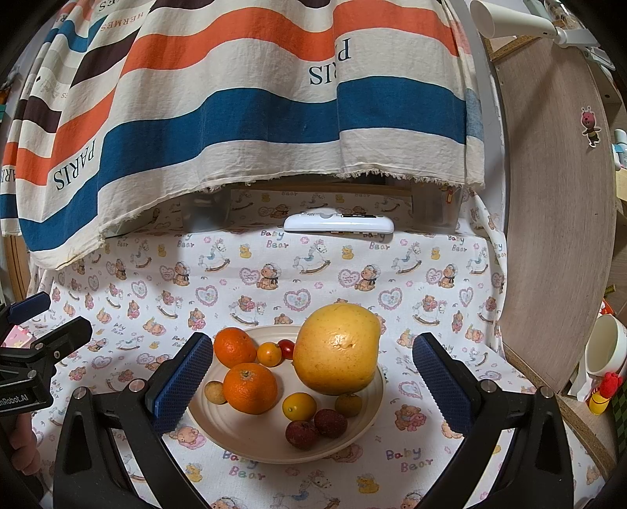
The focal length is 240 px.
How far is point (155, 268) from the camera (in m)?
0.31
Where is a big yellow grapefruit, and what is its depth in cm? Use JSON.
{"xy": [337, 349], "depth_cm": 18.4}
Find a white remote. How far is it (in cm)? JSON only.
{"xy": [339, 224], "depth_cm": 29.3}
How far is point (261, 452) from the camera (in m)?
0.14
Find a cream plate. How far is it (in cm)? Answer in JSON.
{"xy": [251, 443], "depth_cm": 15.2}
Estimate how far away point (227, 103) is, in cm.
20.7
